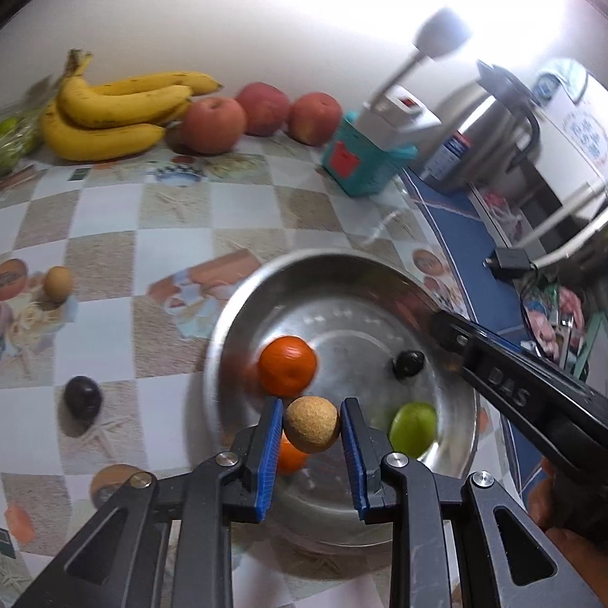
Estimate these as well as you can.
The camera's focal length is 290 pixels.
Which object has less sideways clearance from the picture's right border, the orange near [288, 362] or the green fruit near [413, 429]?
the green fruit
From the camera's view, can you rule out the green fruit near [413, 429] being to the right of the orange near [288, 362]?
no
